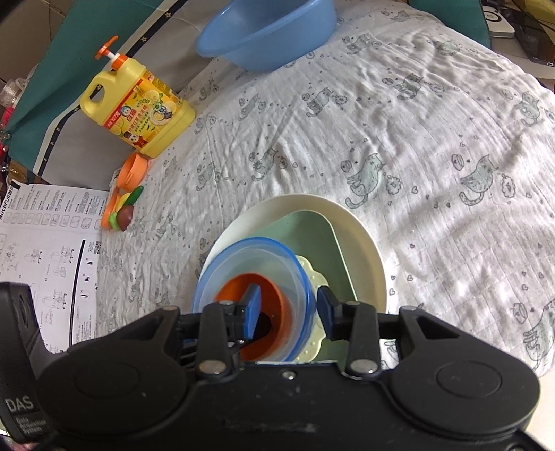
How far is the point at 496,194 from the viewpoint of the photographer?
0.478 feet

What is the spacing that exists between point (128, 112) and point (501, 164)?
55.1 centimetres

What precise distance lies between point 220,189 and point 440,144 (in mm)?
258

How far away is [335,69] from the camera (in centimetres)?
29.0

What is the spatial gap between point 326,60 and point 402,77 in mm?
127

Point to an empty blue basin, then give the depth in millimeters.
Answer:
(267, 35), 270 millimeters

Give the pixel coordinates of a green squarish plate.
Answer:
[312,236]

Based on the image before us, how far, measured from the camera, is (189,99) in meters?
0.467

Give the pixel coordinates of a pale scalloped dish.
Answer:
(312, 278)

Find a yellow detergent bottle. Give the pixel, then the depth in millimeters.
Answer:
(139, 108), 383 millimeters

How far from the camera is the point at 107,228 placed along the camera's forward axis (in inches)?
20.27

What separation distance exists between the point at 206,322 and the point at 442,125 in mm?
234

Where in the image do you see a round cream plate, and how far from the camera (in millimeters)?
(364, 250), 177 millimeters

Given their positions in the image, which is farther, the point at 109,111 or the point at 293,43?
the point at 109,111

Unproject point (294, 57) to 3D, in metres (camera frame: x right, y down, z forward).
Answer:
(0.011, -0.265, 0.333)

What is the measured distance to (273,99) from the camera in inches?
13.18

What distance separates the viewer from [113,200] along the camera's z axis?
0.540 meters

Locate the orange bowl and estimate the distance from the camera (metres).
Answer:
(278, 302), 0.141 metres

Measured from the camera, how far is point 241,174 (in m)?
0.311

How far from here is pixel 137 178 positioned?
1.577 ft

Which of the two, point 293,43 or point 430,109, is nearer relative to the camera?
point 430,109

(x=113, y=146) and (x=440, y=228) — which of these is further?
(x=113, y=146)

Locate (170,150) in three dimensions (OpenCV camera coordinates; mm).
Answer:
(-225, -153, 446)
